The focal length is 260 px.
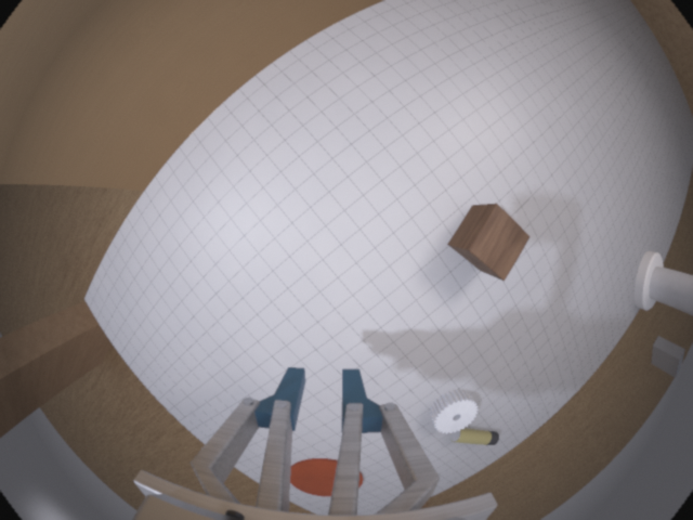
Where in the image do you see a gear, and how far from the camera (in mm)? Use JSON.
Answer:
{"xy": [450, 407], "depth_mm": 202}

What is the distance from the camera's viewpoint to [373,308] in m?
0.20

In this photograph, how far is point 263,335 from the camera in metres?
0.21

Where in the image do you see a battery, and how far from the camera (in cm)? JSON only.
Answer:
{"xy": [475, 437], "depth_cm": 21.3}

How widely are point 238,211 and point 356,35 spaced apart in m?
0.19

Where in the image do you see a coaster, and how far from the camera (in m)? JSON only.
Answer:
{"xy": [315, 476], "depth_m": 0.236}

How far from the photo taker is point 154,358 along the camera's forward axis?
0.21m

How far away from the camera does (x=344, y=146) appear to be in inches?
7.24

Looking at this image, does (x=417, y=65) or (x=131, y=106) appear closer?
(x=417, y=65)

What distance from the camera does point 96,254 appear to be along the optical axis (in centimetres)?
88.3

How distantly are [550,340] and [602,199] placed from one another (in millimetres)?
175

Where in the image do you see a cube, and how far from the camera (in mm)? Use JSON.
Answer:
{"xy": [489, 239], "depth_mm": 156}

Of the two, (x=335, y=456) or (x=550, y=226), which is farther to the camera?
(x=335, y=456)

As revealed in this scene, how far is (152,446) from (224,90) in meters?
2.10

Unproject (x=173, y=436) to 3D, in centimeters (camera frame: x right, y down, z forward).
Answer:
(-104.6, 106.5, 106.0)

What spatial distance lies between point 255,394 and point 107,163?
0.48 meters

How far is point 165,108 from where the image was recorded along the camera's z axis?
0.33 metres

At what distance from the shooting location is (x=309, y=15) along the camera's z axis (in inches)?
13.82

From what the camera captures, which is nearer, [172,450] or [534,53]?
[534,53]

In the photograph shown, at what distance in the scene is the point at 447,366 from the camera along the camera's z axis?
21.4 cm

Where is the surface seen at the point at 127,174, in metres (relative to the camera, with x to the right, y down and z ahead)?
(-0.458, -0.178, 0.383)
